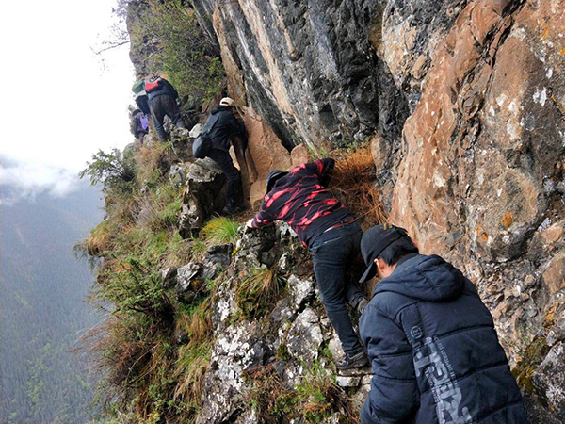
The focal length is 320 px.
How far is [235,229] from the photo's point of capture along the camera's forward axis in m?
5.81

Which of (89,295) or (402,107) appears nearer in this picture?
(402,107)

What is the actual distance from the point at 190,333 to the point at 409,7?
188 inches

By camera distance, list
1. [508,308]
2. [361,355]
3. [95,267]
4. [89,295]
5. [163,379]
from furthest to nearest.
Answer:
1. [95,267]
2. [89,295]
3. [163,379]
4. [361,355]
5. [508,308]

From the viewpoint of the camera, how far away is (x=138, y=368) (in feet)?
16.0

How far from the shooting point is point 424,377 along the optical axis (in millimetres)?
1387

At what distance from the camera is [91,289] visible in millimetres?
6516

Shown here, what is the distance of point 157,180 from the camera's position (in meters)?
8.92

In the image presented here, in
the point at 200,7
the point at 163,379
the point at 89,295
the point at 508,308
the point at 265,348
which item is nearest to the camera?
the point at 508,308

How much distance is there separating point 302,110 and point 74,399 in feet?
208

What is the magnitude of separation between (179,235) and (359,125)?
4.30m

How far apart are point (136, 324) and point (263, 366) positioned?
2.50 metres

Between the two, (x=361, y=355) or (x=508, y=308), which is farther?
(x=361, y=355)

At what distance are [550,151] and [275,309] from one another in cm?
320

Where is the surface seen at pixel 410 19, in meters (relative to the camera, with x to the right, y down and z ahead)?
(1.07, -1.62, 2.69)

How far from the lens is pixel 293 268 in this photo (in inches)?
161

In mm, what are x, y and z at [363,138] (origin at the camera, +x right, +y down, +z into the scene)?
(1013, -930, 4023)

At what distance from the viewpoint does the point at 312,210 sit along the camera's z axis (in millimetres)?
3277

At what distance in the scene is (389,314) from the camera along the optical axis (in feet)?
4.77

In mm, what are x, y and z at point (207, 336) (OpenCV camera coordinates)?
(-1081, 1802, 4617)

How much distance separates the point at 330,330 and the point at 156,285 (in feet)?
10.1

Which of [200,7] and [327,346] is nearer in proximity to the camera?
[327,346]

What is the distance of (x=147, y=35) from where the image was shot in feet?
32.4
